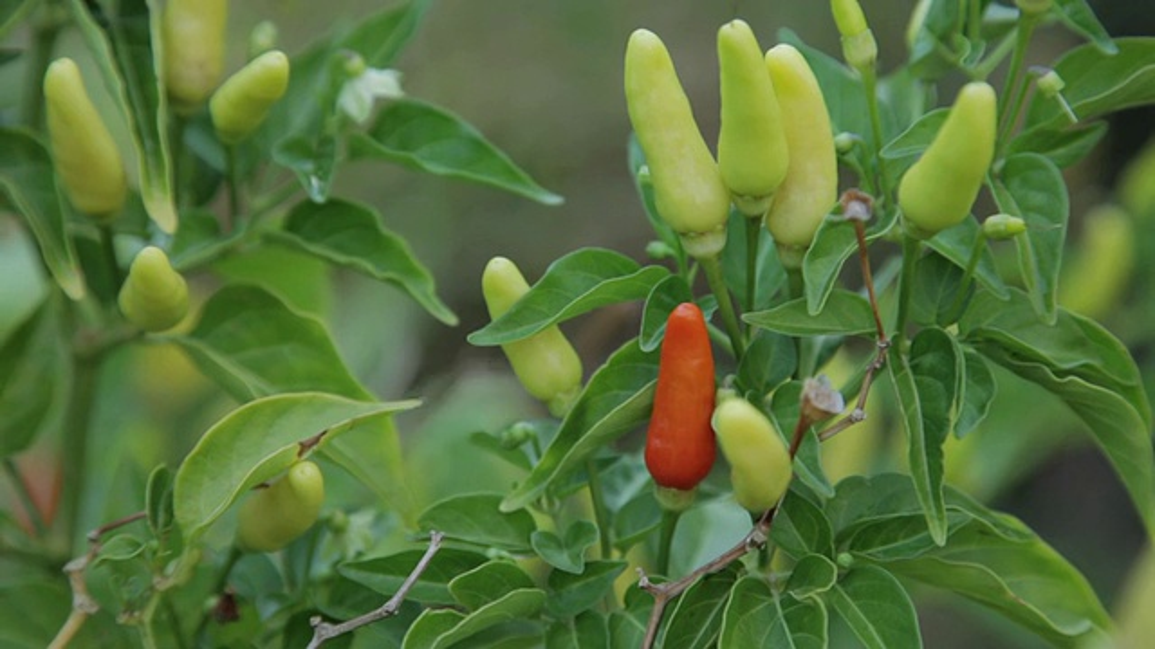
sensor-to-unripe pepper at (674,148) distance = 15.4 in
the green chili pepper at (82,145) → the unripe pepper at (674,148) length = 4.5 in
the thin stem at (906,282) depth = 15.6 in
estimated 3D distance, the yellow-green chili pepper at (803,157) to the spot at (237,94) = 4.4 in
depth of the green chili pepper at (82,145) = 17.0 in
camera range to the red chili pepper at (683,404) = 15.5 in
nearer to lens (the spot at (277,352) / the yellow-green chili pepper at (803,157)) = the yellow-green chili pepper at (803,157)
